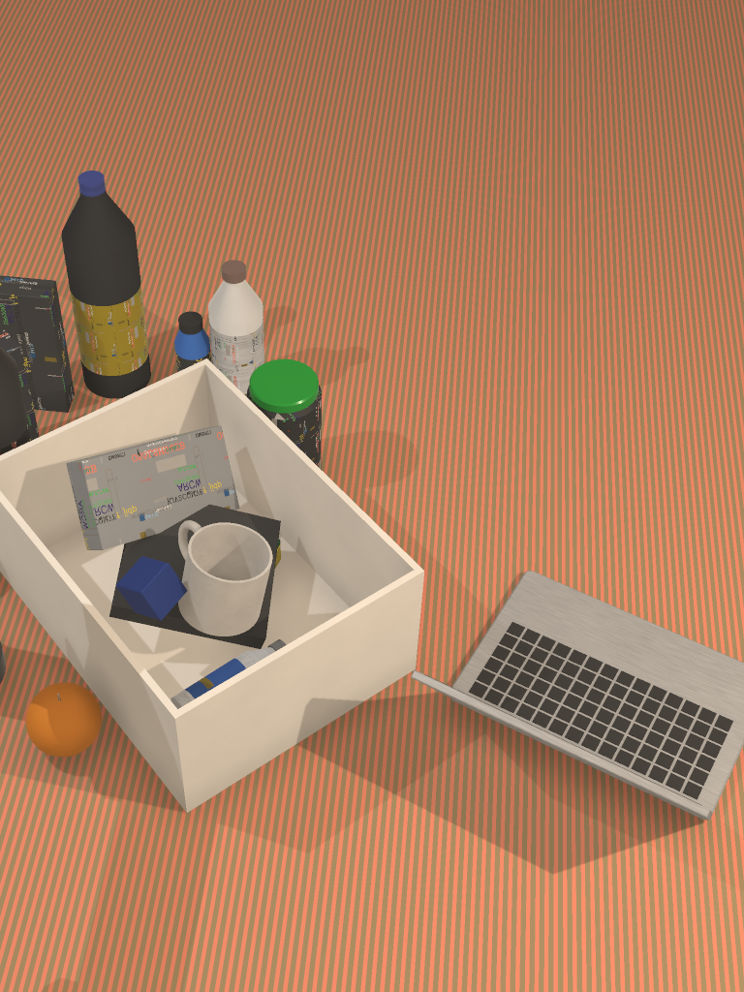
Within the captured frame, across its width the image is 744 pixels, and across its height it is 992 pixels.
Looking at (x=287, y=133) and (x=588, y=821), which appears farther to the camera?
(x=287, y=133)

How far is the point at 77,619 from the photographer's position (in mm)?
1455

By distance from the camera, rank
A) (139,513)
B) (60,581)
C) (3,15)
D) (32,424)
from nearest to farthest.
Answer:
(60,581) → (139,513) → (32,424) → (3,15)

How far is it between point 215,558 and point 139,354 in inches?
15.73

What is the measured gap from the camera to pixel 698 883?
1410 millimetres

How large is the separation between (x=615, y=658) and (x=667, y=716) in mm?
90

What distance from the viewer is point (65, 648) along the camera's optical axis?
1.557 meters

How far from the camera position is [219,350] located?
1788 mm

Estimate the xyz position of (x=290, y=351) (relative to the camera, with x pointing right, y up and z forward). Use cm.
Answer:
(-11.1, 19.6, 192.7)

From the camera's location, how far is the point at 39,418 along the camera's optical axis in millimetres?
1823

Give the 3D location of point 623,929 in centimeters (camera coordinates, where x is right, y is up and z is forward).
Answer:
(24.3, -41.9, 137.4)

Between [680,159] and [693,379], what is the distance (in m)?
0.522

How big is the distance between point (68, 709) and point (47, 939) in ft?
0.736

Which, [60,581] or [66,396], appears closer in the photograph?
[60,581]

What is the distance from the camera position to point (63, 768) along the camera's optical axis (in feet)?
4.841

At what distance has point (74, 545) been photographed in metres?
1.677

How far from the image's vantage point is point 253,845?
1.423 m

